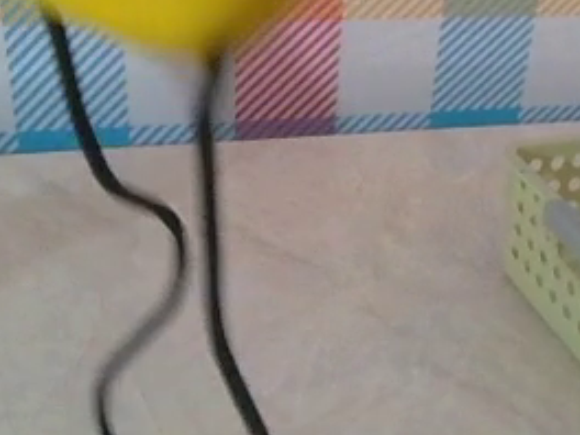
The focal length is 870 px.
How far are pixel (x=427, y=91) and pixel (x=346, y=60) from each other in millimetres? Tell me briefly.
They're about 83 mm apart.
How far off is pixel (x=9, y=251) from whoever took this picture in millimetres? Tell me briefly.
Roughly 530 mm from the viewpoint.
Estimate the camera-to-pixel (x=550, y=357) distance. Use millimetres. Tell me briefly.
Approximately 454 mm.
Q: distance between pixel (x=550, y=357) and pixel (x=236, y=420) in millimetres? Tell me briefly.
Close to 170 mm.
